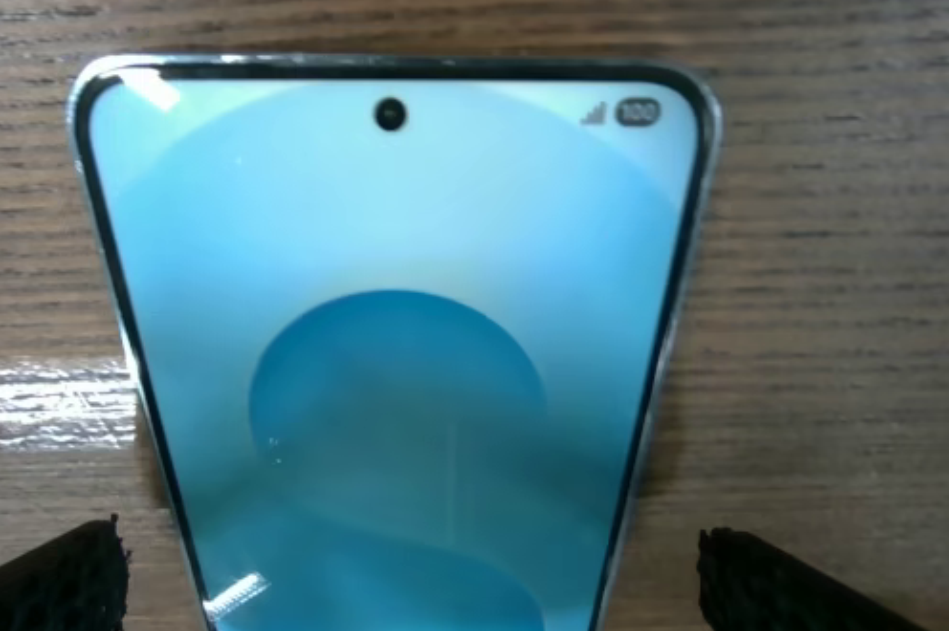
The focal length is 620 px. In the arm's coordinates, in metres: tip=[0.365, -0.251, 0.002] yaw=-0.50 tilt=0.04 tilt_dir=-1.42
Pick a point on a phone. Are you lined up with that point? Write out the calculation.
Phone: at (397, 226)
Spot straight below the gripper: (419, 526)
Error right in the image: about -0.003 m
Error up in the image: about 0.051 m
Image right, in the arm's axes = (cos(yaw), sin(yaw)) = (cos(-0.50), sin(-0.50)) = (0.878, -0.479)
Image up, in the arm's axes = (-sin(yaw), cos(yaw)) = (0.479, 0.878)
Move = error right * image right + error up * image up = -0.003 * (0.878, -0.479) + 0.051 * (0.479, 0.878) = (0.022, 0.046) m
Target = tip + move = (0.365, -0.251) + (0.022, 0.046) = (0.387, -0.205) m
Distance to move = sqrt(0.022^2 + 0.046^2) = 0.051 m
Lined up (within 0.02 m)? 0.051 >= 0.02, so no
